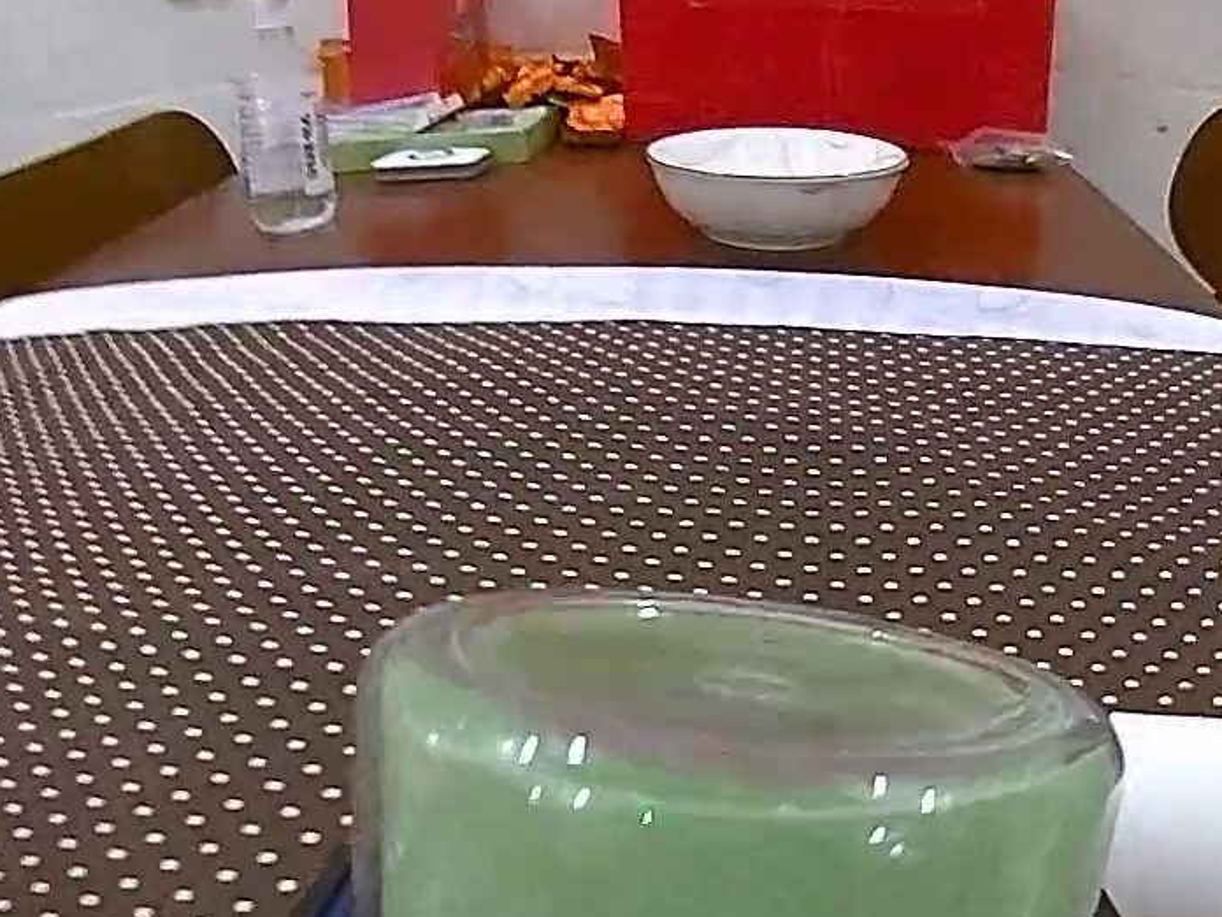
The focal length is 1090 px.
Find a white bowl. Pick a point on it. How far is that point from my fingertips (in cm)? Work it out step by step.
Where the fingertips would meet: at (707, 878), depth: about 12.9 cm
White bowl: at (747, 185), depth: about 61.3 cm
Ahead = object depth - fingertip depth = 61.3 - 12.9 = 48.4 cm
Right of the fingertips: about 2.8 cm
Down from the fingertips: about -26.9 cm
Straight-line distance = sqrt(ahead^2 + right^2 + down^2) = sqrt(48.4^2 + 2.8^2 + (-26.9)^2) = 55.4 cm
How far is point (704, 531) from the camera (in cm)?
36.9
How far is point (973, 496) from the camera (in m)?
0.39
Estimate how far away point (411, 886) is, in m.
0.08
